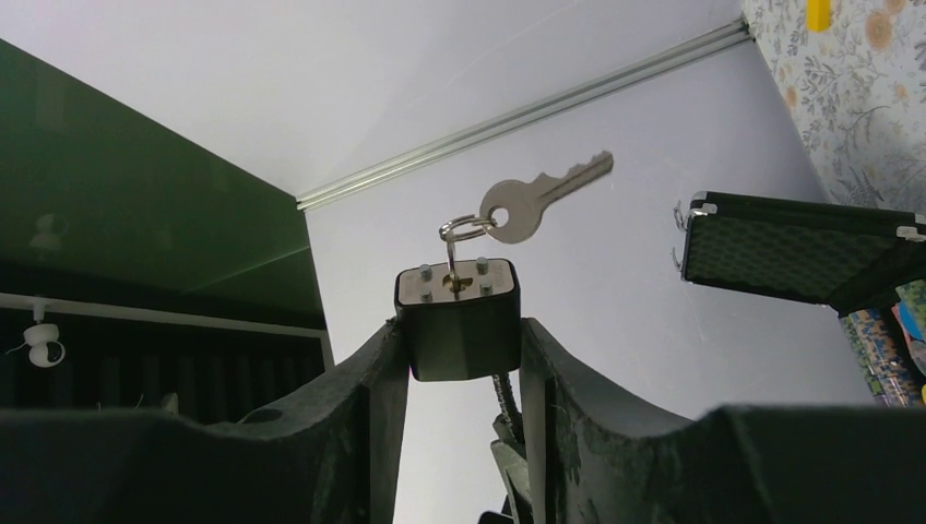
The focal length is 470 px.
How much distance separates the camera from the key at <450, 268>?
[a] 2.1 in
[b] 3.3 in
[c] 5.3 in
[c] 5.3 in
Determine whether the lock at <456, 314> is within 2 in of the end-effector fingertips.
[a] Yes
[b] No
[a] Yes
